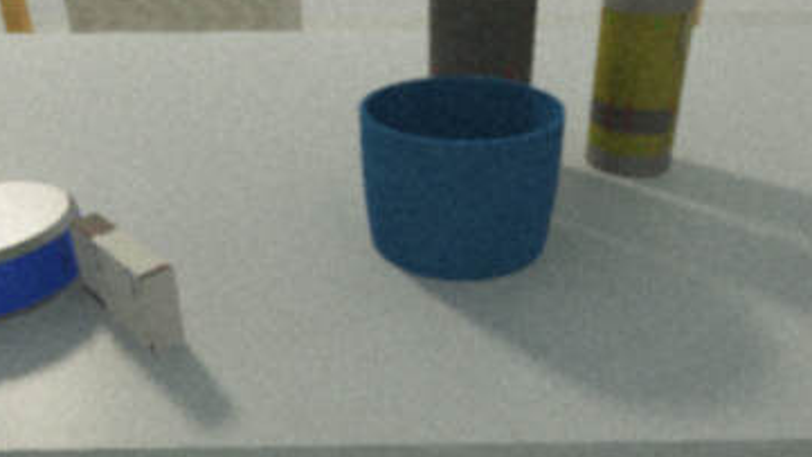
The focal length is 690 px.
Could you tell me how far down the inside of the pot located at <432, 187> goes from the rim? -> 6.7 cm.
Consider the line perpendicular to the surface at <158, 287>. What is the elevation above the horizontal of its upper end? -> 1°.
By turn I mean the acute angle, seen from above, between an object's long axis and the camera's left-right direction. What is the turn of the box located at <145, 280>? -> 44°.
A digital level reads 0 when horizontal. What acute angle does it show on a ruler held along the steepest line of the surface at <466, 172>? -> 89°.
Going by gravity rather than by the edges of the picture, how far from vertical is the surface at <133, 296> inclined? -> 1°.
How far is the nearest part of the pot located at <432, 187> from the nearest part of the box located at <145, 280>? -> 10.2 cm.
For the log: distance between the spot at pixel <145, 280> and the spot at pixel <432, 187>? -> 12.8 cm.
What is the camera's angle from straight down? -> 61°.
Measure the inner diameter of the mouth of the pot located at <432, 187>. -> 9.8 cm.
